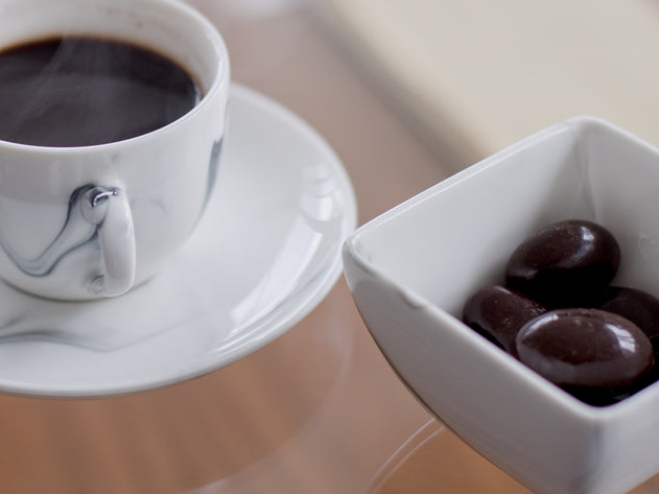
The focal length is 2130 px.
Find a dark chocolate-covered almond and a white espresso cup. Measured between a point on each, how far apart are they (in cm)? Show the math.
Dark chocolate-covered almond: pixel (587, 352), depth: about 42.9 cm
White espresso cup: pixel (72, 185), depth: about 45.6 cm
Offset across the image: about 10.9 cm
Depth offset = 45.6 - 42.9 = 2.7 cm
Distance = sqrt(offset across the image^2 + depth offset^2) = sqrt(10.9^2 + 2.7^2) = 11.2 cm
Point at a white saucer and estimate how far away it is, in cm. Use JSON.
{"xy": [103, 336], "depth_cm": 47.2}
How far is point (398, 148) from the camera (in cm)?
54.7
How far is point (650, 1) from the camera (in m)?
0.607
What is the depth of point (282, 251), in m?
0.493
